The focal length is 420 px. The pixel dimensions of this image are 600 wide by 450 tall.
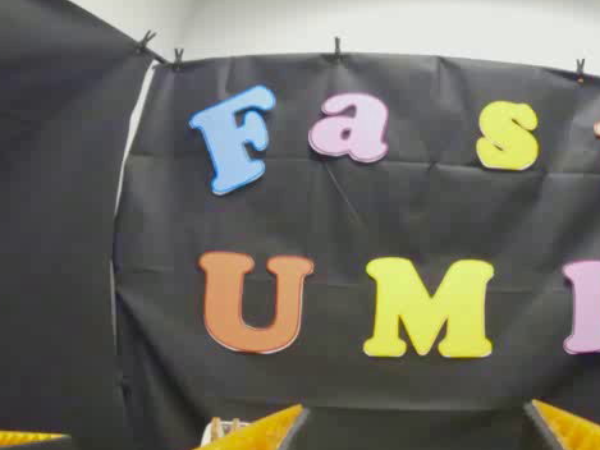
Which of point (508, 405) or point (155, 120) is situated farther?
point (155, 120)

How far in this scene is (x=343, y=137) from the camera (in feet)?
3.861

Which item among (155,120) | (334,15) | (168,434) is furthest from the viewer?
(334,15)

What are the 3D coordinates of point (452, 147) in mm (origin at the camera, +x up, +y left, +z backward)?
(261, -429, -1106)

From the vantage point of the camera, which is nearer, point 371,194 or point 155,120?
point 371,194

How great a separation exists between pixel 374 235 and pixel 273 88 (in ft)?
2.031

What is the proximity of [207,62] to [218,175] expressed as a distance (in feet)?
1.622

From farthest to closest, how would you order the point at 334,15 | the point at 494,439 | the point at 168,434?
the point at 334,15
the point at 168,434
the point at 494,439

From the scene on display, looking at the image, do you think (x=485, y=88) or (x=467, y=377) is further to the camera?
(x=485, y=88)

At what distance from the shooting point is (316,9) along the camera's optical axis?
1749 mm

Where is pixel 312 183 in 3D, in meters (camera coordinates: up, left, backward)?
(0.133, -0.034, -1.158)

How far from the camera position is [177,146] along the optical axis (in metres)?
1.253

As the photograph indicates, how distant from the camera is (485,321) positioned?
0.989m

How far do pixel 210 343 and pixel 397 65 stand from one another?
109.9cm

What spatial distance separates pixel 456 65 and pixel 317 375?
114.2cm

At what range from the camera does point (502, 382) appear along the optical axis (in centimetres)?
92.3

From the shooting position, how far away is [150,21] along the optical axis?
1.683 m

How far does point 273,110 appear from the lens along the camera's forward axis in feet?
4.016

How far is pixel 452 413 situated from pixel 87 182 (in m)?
1.263

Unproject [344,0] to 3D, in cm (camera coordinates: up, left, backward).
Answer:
(124.8, -13.5, -172.6)

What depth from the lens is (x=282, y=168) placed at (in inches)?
46.27

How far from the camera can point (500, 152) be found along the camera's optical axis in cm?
107.6

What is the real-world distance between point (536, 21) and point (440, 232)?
135.4 cm
